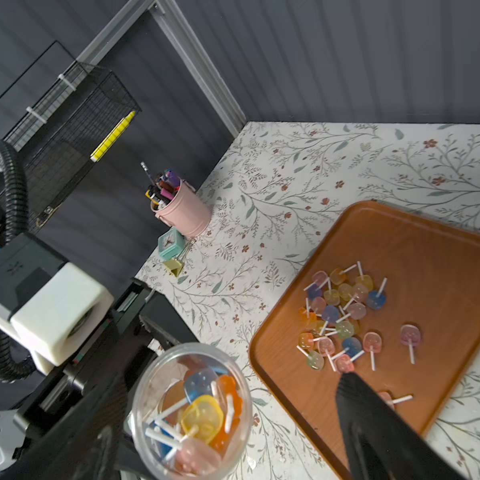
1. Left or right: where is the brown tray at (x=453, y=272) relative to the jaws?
right
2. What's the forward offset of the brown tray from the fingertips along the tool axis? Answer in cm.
21
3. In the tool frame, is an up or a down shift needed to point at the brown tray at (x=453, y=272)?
down
